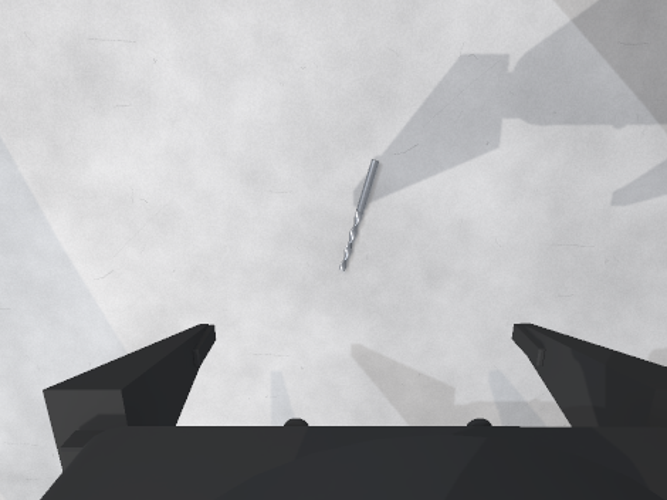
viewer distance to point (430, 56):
7.1 inches.
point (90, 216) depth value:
7.7 inches.
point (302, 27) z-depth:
7.0 inches.
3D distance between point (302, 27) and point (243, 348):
5.9 inches.
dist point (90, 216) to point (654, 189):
10.1 inches.
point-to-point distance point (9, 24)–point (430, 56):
6.8 inches.
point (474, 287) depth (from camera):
8.0 inches.
